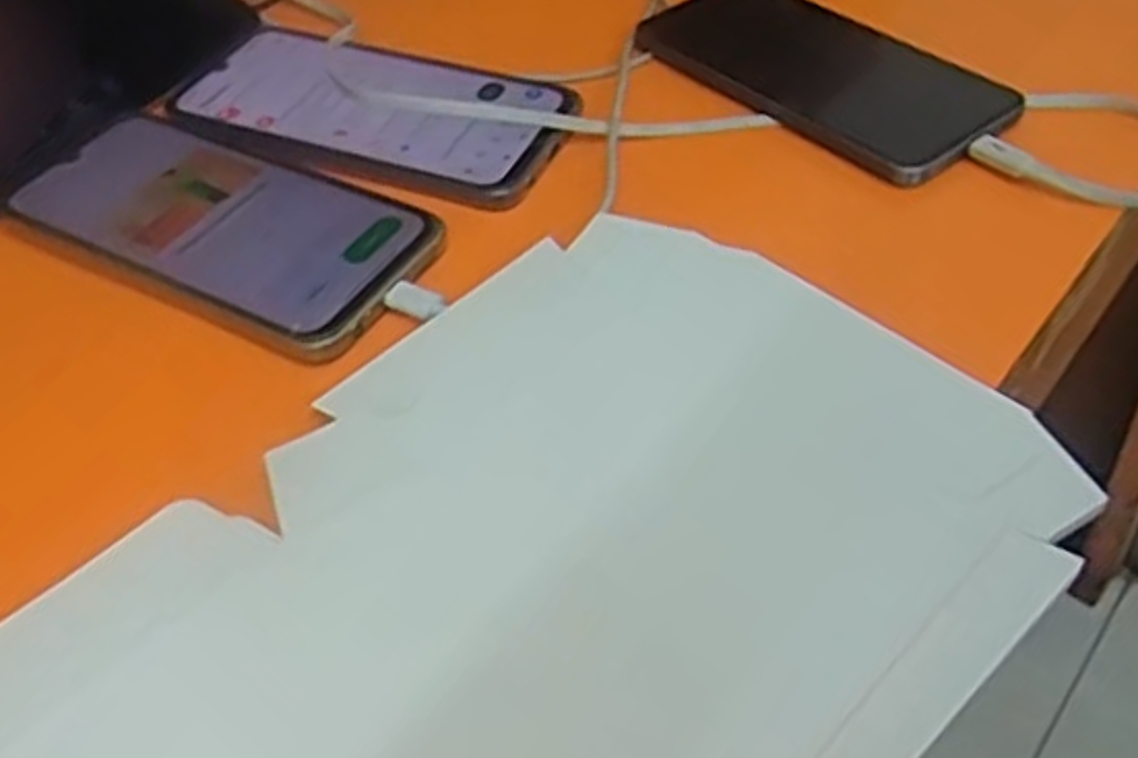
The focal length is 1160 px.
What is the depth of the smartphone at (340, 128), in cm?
50.7
